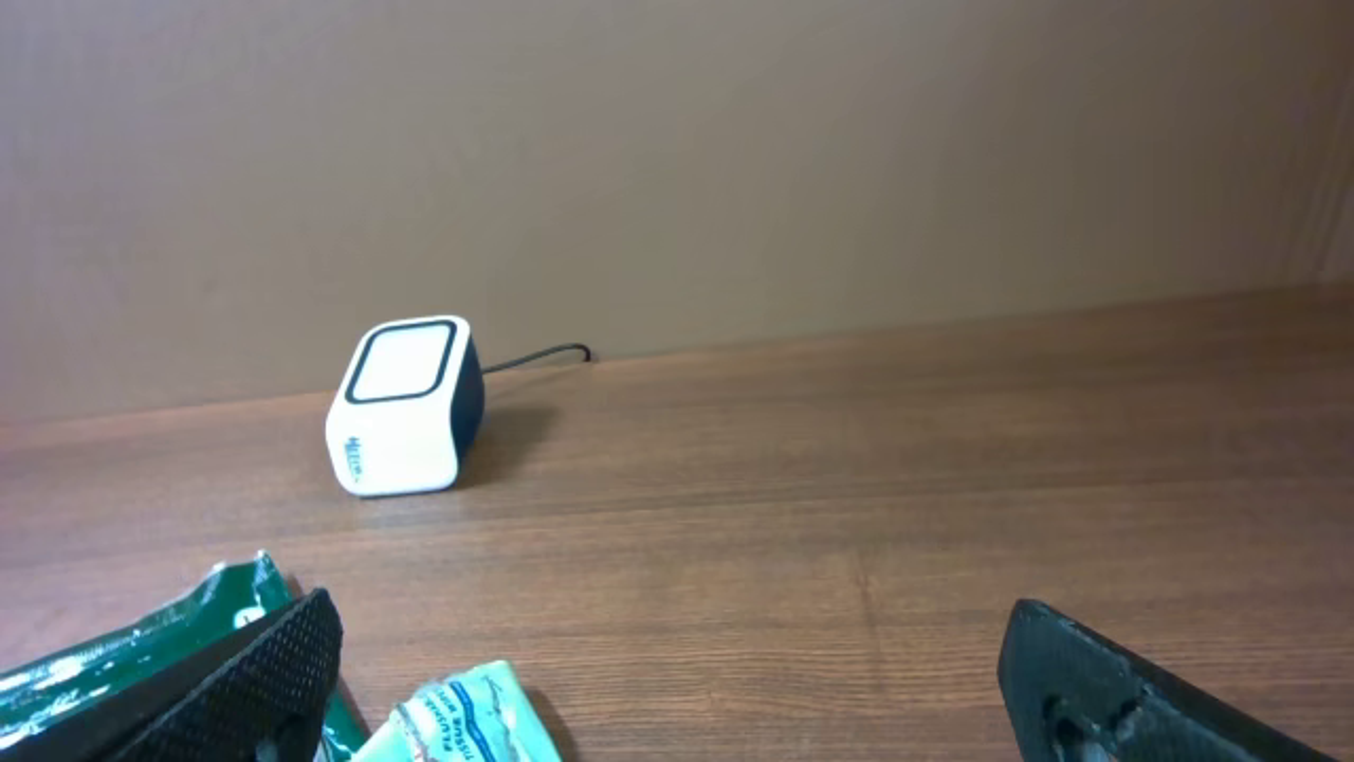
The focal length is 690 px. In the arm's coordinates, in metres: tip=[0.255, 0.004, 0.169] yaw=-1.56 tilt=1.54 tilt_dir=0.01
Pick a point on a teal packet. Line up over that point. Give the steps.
Teal packet: pixel (453, 727)
Where the gripper would land: below the picture
Gap right in the picture ≈ -0.099 m
Gap up in the picture ≈ 0.098 m
Picture right, in the arm's axes = (cos(yaw), sin(yaw)) = (cos(-1.56), sin(-1.56)) = (0.011, -1.000)
Picture up, in the arm's axes = (-sin(yaw), cos(yaw)) = (1.000, 0.011)
Move = gap right × picture right + gap up × picture up = -0.099 × (0.011, -1.000) + 0.098 × (1.000, 0.011) = (0.097, 0.100) m
Target = tip + move = (0.255, 0.004) + (0.097, 0.100) = (0.352, 0.104) m
Distance to move = √(0.097² + 0.100²) = 0.139 m
Lined up before moving (within 0.02 m)? 0.139 ≥ 0.02, so no
